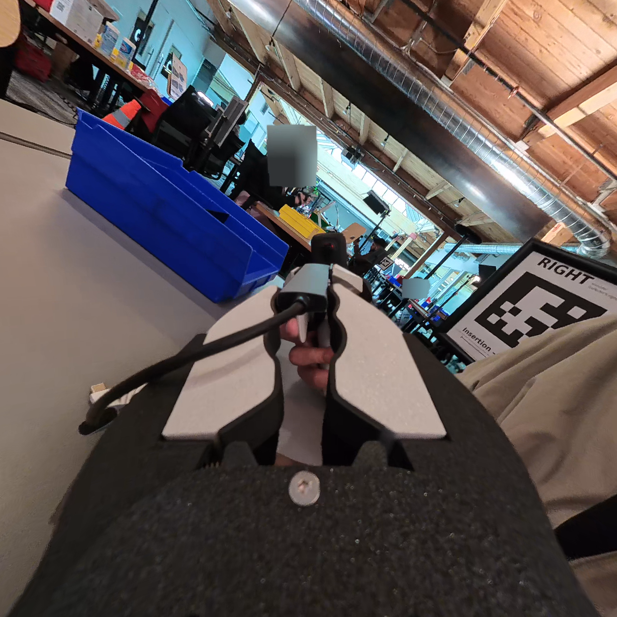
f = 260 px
**What distance separates pixel [594, 282] from the camera?**
49.1 centimeters

**Can you tell if pixel [257, 610] is closer to the camera than pixel [64, 114]?**
yes

**Give me the depth of pixel [167, 0].**
496.1 centimeters

**Which is the far one, pixel [163, 196] or pixel [591, 68]?**
pixel [591, 68]

